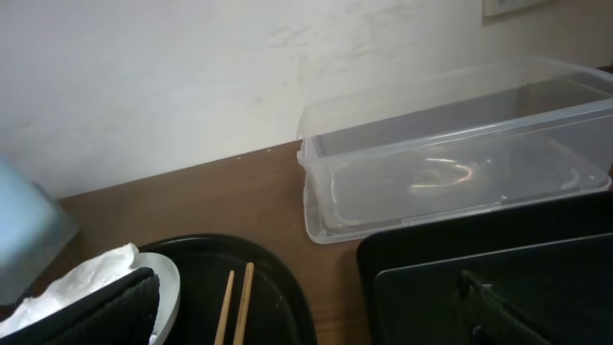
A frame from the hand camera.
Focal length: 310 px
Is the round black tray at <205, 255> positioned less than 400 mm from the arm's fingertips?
yes

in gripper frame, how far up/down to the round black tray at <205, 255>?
181 mm down

